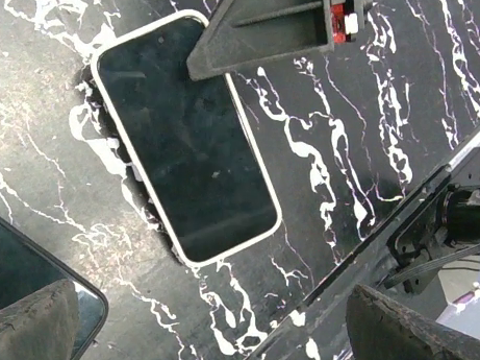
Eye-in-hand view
how far r the fingers from the phone at [178, 115]
Measure in mm. Tell me briefly. -> The gap from the gripper tips to the phone at [178, 115] is around 177 mm.
